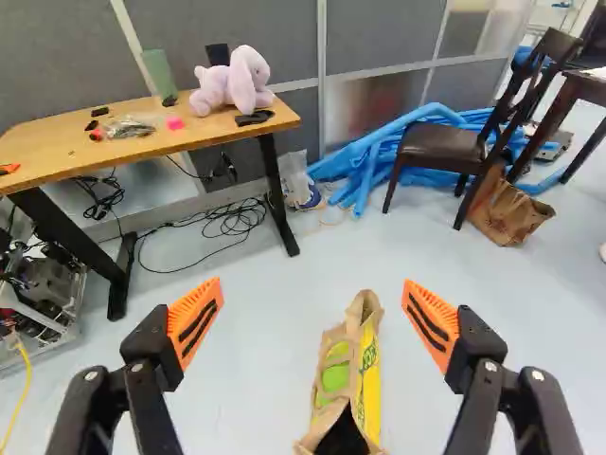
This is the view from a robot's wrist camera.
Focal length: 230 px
Prompt: How far from the camera would you say the lilac plush toy located at (x=233, y=83) is in centimetres? Reply in plain English.
Response: The lilac plush toy located at (x=233, y=83) lies at roughly 69.0 cm from the camera.

Prompt: In terms of distance to the camera, which is greater: the bag located at (x=370, y=385) or the point at (x=249, y=142)? Reply in plain English.
Response: Checking the bag located at (x=370, y=385) against the point at (x=249, y=142), the farther from the camera turns out to be the point at (x=249, y=142).

Prompt: Does the point at (x=122, y=163) fall at a range of less than 30 cm from the camera? Reply YES or NO.
Response: NO.

Prompt: Give me the range from the camera to the point at (x=495, y=126). Give it in centimetres. Reply in plain English.
Response: The distance from the camera to the point at (x=495, y=126) is 116.9 cm.

Prompt: What is the distance between the bag located at (x=370, y=385) and the lilac plush toy located at (x=233, y=83), measured point to point in centimetres? Reply in plain English.
Response: The distance separating the bag located at (x=370, y=385) and the lilac plush toy located at (x=233, y=83) is roughly 100.8 cm.

Prompt: Give me the depth of the point at (x=83, y=245). Give it in centimetres. Reply in plain English.
Response: The depth at the point at (x=83, y=245) is 89.8 cm.

Prompt: Is the point at (x=305, y=368) nearer the camera than the point at (x=129, y=209), or is it the reverse? Reply in plain English.
Response: Weighing the point at (x=305, y=368) against the point at (x=129, y=209) for camera distance, the nearer is the point at (x=305, y=368).

